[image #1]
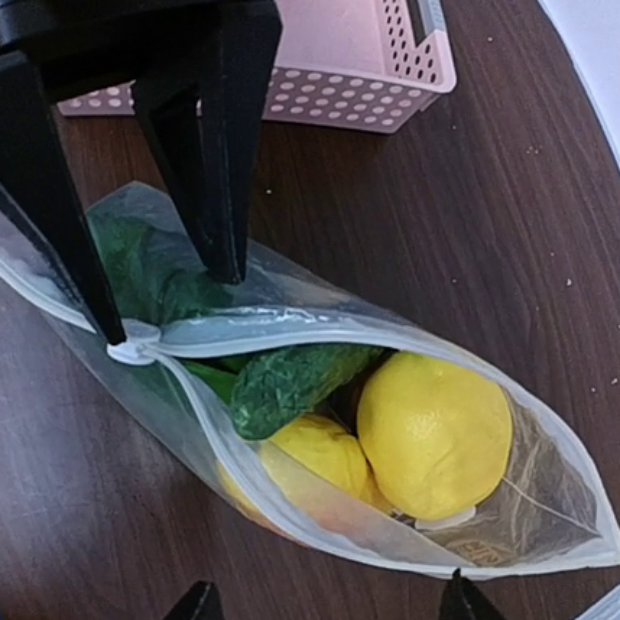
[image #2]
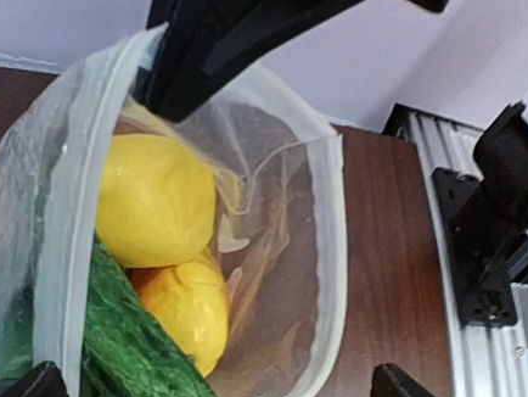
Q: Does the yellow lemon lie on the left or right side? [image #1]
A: right
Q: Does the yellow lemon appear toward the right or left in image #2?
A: left
